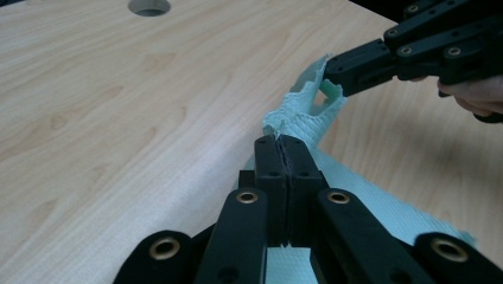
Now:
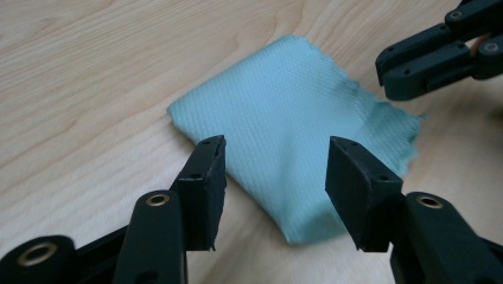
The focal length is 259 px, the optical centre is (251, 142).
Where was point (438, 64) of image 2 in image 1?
moved
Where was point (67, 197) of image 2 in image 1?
out of view
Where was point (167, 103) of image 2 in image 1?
hidden
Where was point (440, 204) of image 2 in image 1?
on the gripper
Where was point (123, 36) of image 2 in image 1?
[175, 177]
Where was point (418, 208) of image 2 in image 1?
on the gripper
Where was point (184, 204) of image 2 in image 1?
on the gripper
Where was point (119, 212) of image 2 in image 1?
out of view
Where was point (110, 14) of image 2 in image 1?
[156, 150]
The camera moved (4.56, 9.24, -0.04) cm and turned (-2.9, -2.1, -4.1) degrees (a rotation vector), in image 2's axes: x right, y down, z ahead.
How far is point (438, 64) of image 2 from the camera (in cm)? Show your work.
Same point in image 1: it moved, so can't triangulate
Estimated depth ~ 13.1 cm
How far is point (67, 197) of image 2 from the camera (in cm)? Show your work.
Same point in image 1: out of view, so can't triangulate
Estimated depth ~ 12.7 cm
